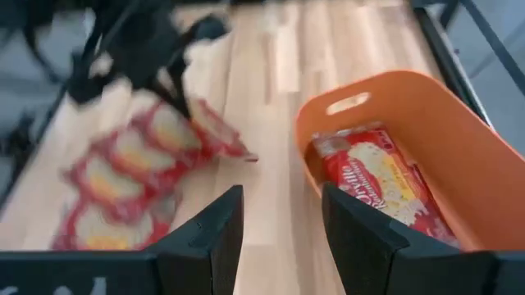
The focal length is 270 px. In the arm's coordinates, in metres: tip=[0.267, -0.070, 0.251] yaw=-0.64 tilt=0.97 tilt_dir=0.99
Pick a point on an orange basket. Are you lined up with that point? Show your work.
Orange basket: at (471, 166)
Spot straight below the gripper: (288, 287)
Gap right in the image ≈ 0.215 m
Gap up in the image ≈ 0.111 m
Image right, in the arm's axes = (cos(yaw), sin(yaw)) = (cos(-0.64), sin(-0.64)) = (0.802, -0.597)
Image up, in the arm's axes = (-sin(yaw), cos(yaw)) = (0.597, 0.802)
Move = gap right · image right + gap up · image up = 0.215 · (0.802, -0.597) + 0.111 · (0.597, 0.802) = (0.239, -0.039) m
New position = tip + move = (0.267, -0.070) + (0.239, -0.039) = (0.506, -0.109) m
Distance to move = √(0.239² + (-0.039)²) = 0.242 m
Lined up (within 0.02 m)? 0.242 ≥ 0.02, so no
